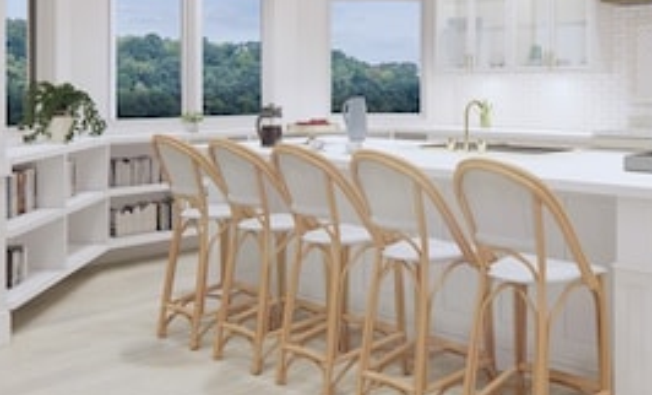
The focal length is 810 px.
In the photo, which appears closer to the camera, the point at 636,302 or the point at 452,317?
the point at 636,302

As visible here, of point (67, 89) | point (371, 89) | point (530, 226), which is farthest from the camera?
point (371, 89)

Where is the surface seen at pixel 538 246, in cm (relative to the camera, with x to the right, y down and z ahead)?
(69, 16, 258)

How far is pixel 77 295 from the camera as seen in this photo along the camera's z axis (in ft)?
17.5

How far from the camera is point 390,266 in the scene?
3.34 m

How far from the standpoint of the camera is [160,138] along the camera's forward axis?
4180 millimetres

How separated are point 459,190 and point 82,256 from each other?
353 cm

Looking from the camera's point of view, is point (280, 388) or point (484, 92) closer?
point (280, 388)

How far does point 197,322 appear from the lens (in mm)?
4198

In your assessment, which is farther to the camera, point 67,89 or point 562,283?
point 67,89

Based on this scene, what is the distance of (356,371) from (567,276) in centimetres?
125

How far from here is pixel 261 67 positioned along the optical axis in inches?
284

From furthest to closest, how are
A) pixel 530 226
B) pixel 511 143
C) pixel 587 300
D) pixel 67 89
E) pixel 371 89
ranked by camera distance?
1. pixel 371 89
2. pixel 511 143
3. pixel 67 89
4. pixel 587 300
5. pixel 530 226

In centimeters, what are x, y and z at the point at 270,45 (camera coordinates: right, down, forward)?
(-48, -136, 716)

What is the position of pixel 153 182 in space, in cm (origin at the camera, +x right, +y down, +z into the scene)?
(-131, -13, 632)

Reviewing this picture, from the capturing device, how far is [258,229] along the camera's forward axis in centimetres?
405

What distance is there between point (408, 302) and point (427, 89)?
4127mm

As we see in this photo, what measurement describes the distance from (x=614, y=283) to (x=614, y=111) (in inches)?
152

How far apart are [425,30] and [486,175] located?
523 cm

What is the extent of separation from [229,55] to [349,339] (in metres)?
3.68

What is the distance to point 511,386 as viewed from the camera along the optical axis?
3.35m

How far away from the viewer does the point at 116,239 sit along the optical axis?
6082 millimetres

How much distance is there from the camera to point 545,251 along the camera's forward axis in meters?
2.61
